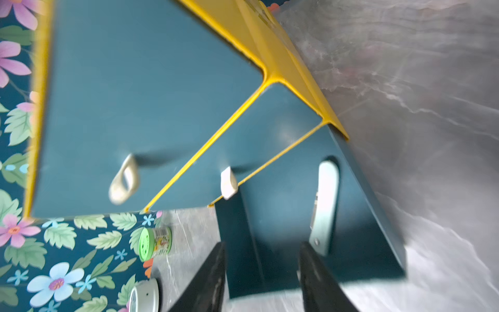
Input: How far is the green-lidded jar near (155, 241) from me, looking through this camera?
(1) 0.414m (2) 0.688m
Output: 1
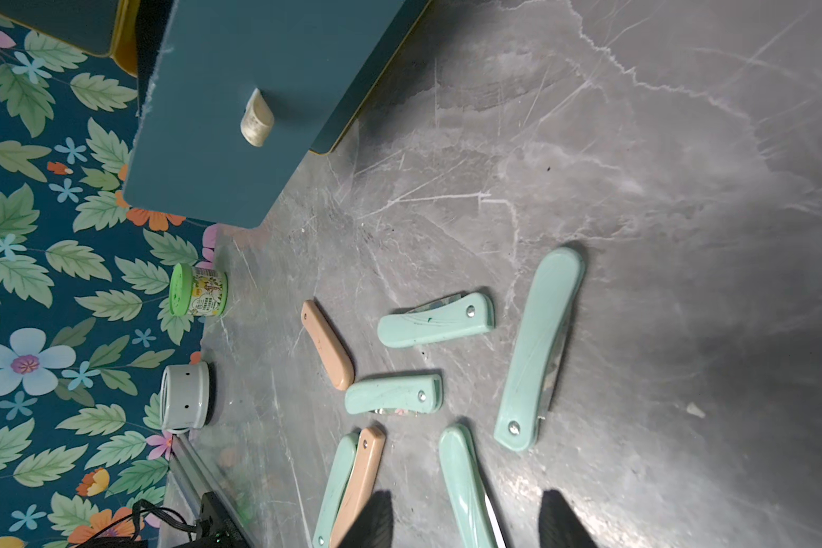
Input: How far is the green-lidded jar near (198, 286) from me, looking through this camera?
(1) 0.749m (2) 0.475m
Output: 2
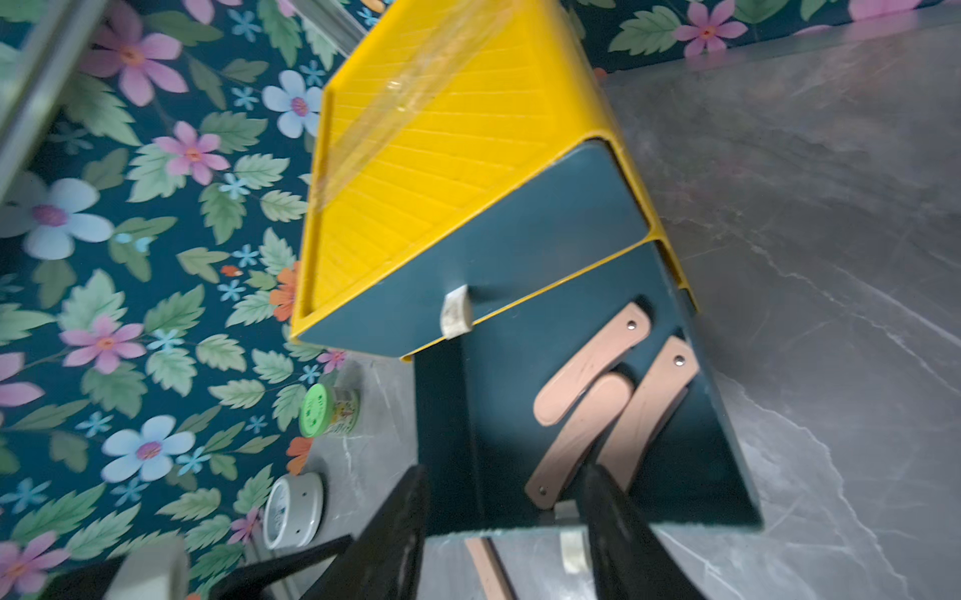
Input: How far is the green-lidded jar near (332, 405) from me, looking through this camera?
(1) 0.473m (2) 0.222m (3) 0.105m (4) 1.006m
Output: 1
